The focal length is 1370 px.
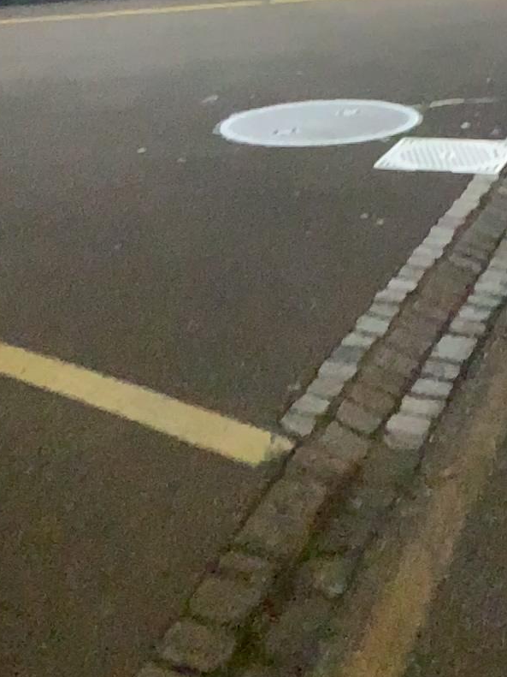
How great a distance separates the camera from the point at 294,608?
271 cm

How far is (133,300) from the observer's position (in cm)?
420

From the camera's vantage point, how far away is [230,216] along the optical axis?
4923 millimetres

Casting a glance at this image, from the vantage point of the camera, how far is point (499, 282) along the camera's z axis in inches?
172

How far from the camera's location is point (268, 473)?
3.17 m

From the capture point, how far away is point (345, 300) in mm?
4175

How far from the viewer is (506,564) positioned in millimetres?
2859
